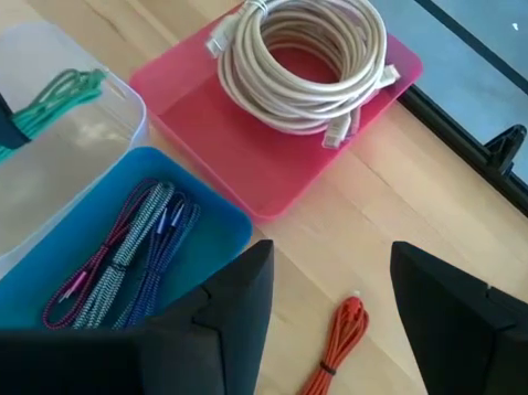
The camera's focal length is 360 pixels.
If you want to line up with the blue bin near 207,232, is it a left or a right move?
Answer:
For the blue bin near 207,232, it's left.
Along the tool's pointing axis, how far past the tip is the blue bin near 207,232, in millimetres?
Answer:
Something like 221 millimetres.
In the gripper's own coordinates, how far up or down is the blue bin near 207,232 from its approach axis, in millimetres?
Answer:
Shift 102 millimetres down.
